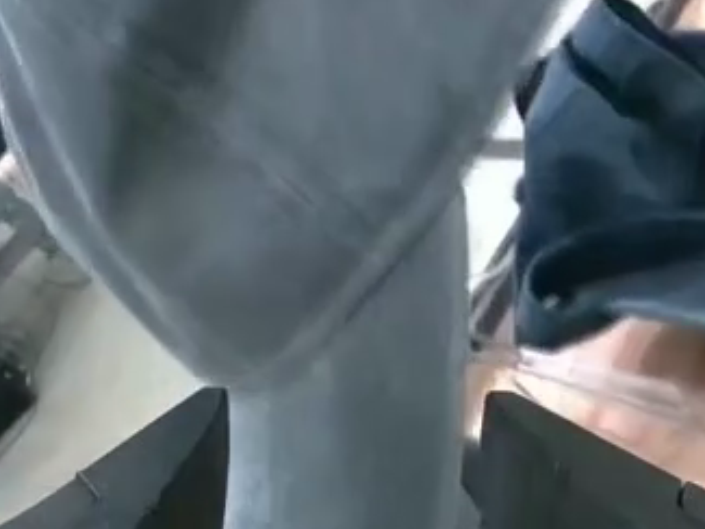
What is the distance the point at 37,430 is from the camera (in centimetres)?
249.3

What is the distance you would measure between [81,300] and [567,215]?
2878 mm

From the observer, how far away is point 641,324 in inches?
16.85

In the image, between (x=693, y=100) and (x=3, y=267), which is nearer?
(x=693, y=100)

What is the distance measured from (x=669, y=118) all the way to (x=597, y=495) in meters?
0.371

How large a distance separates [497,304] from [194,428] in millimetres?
428

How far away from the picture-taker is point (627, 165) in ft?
1.289

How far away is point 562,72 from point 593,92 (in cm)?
2.2

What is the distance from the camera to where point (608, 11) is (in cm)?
41.0

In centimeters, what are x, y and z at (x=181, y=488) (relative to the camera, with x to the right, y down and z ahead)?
(-1.8, 2.4, 7.3)

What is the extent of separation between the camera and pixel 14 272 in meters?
3.222

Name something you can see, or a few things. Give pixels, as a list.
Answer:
- hanging grey cloth (343, 495)

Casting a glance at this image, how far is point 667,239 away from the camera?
387mm

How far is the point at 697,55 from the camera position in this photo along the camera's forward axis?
39.2cm

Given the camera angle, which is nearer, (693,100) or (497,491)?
(497,491)

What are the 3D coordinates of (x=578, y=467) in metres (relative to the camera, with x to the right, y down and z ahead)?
(0.025, 0.023, 0.080)

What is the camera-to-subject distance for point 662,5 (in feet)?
2.019
